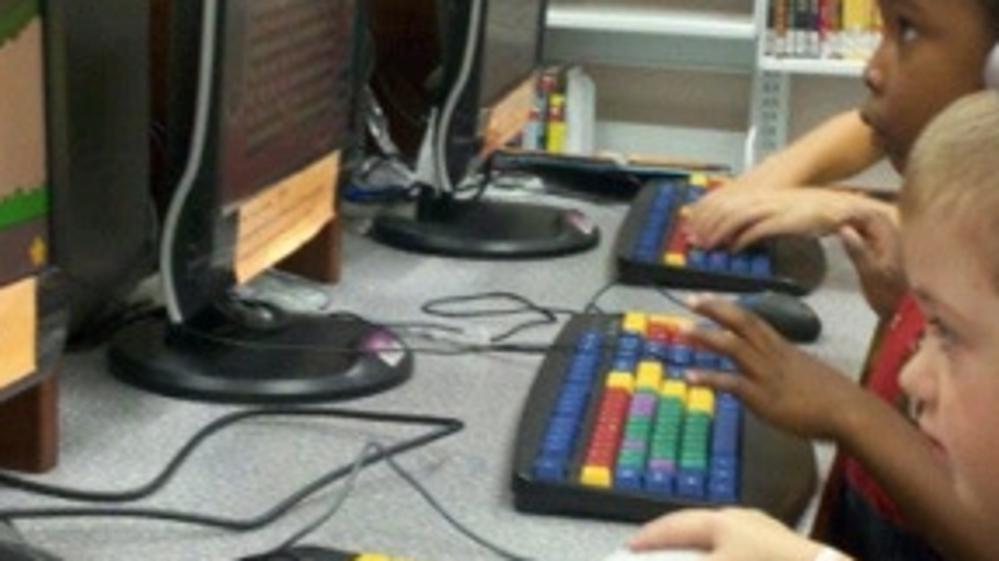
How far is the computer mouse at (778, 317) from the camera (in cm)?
154.7
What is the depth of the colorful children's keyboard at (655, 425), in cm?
115.1
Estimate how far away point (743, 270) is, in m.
1.698
